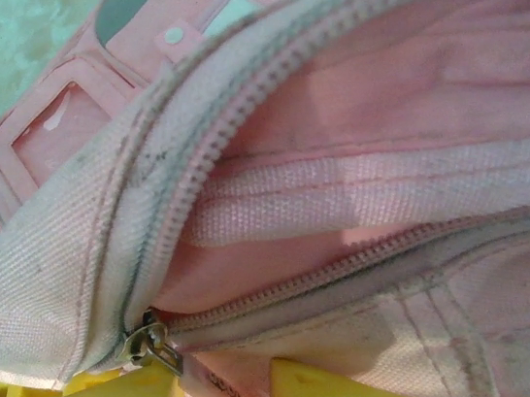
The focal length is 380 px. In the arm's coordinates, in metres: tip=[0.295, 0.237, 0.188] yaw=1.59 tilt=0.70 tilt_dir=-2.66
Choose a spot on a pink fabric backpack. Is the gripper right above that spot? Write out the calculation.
Pink fabric backpack: pixel (324, 122)
Spot straight below the gripper: (232, 373)
Gap right in the image ~ 0.027 m
Gap up in the image ~ 0.053 m
Image right, in the arm's axes = (cos(yaw), sin(yaw)) = (cos(1.59), sin(1.59)) = (-0.019, 1.000)
Image up, in the arm's axes = (-sin(yaw), cos(yaw)) = (-1.000, -0.019)
Move = gap right * image right + gap up * image up = 0.027 * (-0.019, 1.000) + 0.053 * (-1.000, -0.019) = (-0.054, 0.026) m
Target = tip + move = (0.295, 0.237) + (-0.054, 0.026) = (0.241, 0.263) m
Length of the move = sqrt((-0.054)**2 + 0.026**2) = 0.060 m
Lined up (within 0.02 m)? 0.060 >= 0.02, so no
